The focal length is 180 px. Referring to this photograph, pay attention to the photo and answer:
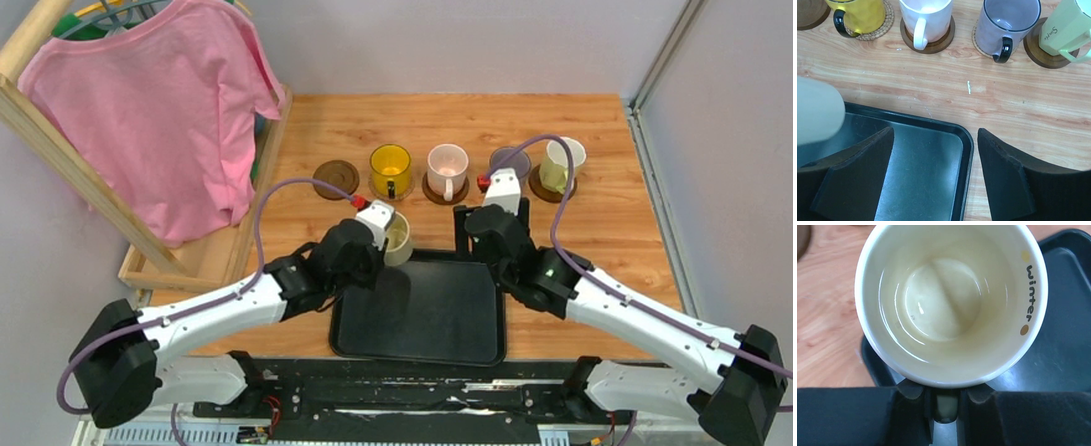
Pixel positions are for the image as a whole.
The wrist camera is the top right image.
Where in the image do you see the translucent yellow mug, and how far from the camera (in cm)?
(861, 11), 28.8 cm

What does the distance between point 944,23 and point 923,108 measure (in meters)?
0.150

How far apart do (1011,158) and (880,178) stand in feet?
0.281

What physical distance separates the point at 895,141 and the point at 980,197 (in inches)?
6.89

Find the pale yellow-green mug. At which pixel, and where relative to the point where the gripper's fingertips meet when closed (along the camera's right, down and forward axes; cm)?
[1068,27], offset (19.9, -14.4, 12.2)

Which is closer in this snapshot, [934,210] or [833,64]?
[934,210]

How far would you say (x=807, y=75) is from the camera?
0.334 metres

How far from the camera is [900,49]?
1.152 ft

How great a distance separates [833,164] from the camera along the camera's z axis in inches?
2.95

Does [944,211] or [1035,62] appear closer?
[944,211]

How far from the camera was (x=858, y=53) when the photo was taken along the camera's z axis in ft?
1.137

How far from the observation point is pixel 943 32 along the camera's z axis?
1.078 feet

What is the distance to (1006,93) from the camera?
0.341 metres

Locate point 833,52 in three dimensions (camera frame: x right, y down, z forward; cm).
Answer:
(-21.2, -11.0, 34.5)

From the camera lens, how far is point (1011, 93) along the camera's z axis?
0.341m

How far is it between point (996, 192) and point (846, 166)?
0.080 meters

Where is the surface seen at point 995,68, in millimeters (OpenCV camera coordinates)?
(104, -80, 351)

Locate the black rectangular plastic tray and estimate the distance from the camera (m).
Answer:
[921,152], 0.313 m

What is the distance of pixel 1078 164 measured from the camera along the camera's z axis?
319 mm

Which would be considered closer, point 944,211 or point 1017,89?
point 944,211
